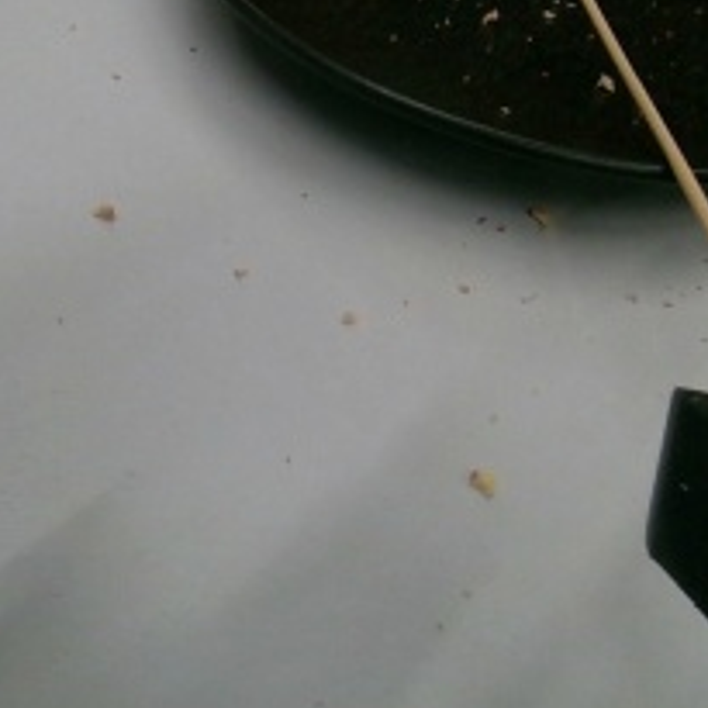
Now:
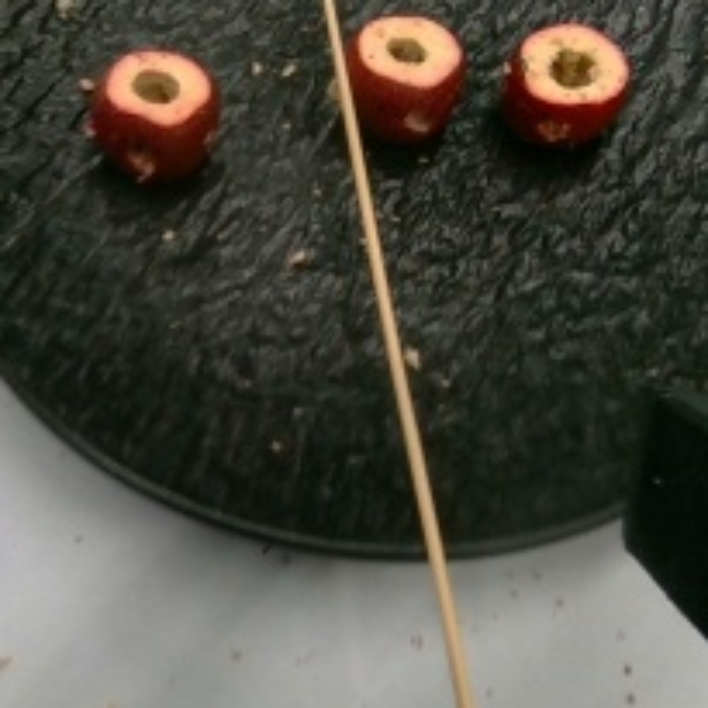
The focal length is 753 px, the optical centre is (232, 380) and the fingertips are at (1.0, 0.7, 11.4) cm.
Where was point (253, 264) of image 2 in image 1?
[451, 8]
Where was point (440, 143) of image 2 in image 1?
out of view
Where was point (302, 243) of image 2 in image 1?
[490, 7]
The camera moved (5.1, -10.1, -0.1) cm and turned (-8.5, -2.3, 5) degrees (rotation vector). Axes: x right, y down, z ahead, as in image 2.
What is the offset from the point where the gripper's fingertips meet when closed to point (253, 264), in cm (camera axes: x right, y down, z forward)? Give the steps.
Match in image 1: (451, 8)
Lens distortion: small
Corrected for the turn = (451, 8) rotated by (8.5, 2.3, -5) degrees = (464, -171)
Parallax in y = -171 - 264 = -435 px
Pixels from centre = -171 - 380 = -551 px
Depth = (focal length * move down - pixels from centre * move ahead) / parallax = (753 * (-10.1) - (-551) * (-0.1)) / (-435) = (-7605.3 - 55.1) / (-435) = -7660.4 / (-435) = 17.6 cm
Right of the camera = (x - centre x) * depth / focal length = (253 - 232) * 17.6 / 753 = 0.5 cm
Down from the camera = (y - centre y) * depth / focal length = (264 - 380) * 17.6 / 753 = -2.7 cm
From the fingertips = (right, down, depth) - fingertips = (0.5, -2.7, 17.6) - (1.0, 0.7, 11.4) = (-0.5, -3.4, 6.2) cm
Would closing now pinch that exact spot? no
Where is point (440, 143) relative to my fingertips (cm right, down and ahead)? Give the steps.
Match in image 1: out of view, so can't triangulate
Estimated depth ~ 19.6 cm
Right of the camera = (x - centre x) * depth / focal length = (440 - 232) * 19.6 / 753 = 5.4 cm
Down from the camera = (y - centre y) * depth / focal length = (143 - 380) * 19.6 / 753 = -6.2 cm
From the fingertips = (right, down, depth) - fingertips = (5.4, -6.2, 19.6) - (1.0, 0.7, 11.4) = (4.4, -6.9, 8.2) cm
Would closing now pinch that exact spot? no
